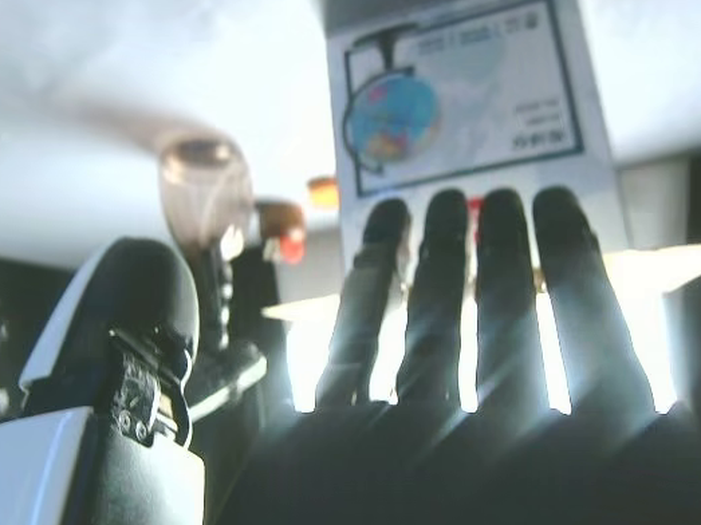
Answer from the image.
What's the camera's distance to the spot at pixel <390, 3>?
About 23.9 cm.

I'd like to know which is nearer the camera: the spot at pixel <174, 139> or the spot at pixel <416, 3>.
Closer: the spot at pixel <416, 3>

Depth order question: does the spot at pixel <221, 48> come after the spot at pixel <165, 152> going away from the camera?
No.

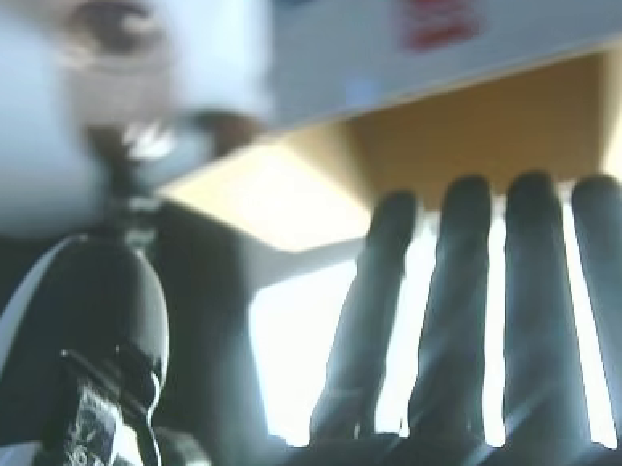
What's the camera's distance to the spot at pixel <12, 79>?
About 40.2 cm.

Depth order question: does the spot at pixel <156, 47> come after the spot at pixel <227, 121> going away from the camera?
No.

